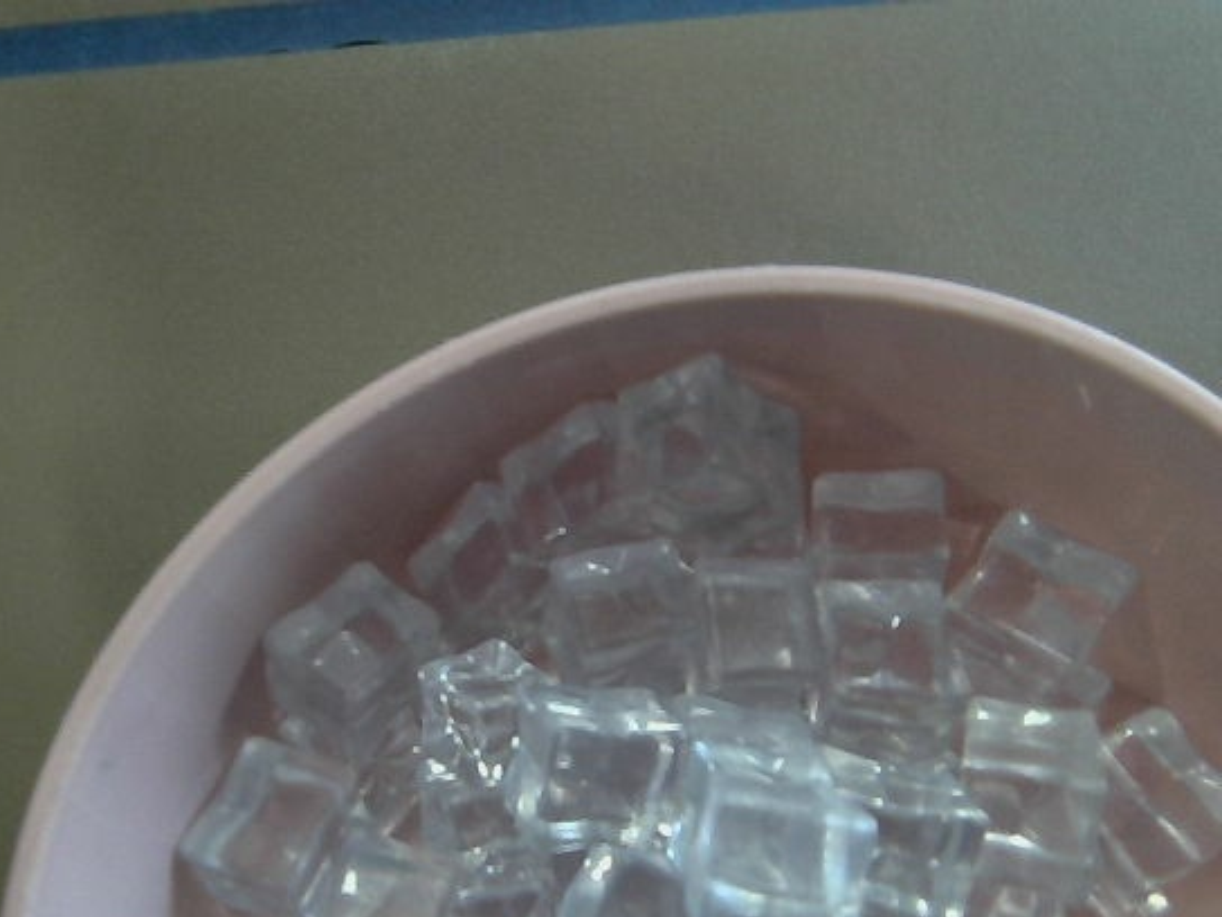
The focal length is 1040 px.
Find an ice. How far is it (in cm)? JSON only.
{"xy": [261, 837], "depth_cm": 17.7}
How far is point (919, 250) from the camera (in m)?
0.23
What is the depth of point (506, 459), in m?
0.18
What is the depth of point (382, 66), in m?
0.22
